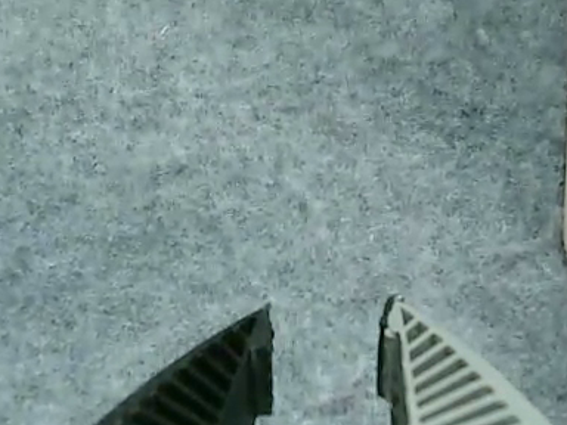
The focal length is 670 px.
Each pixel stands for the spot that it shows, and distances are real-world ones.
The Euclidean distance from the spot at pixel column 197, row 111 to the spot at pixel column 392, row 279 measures 7.3 cm.
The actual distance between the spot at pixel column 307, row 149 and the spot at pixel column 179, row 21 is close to 5.3 cm.
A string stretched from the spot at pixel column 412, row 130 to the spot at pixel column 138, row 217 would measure 8.1 cm.
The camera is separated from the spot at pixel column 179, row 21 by 19.5 cm.
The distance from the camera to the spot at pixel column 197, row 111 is 19.2 cm.
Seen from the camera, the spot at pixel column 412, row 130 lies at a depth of 18.9 cm.
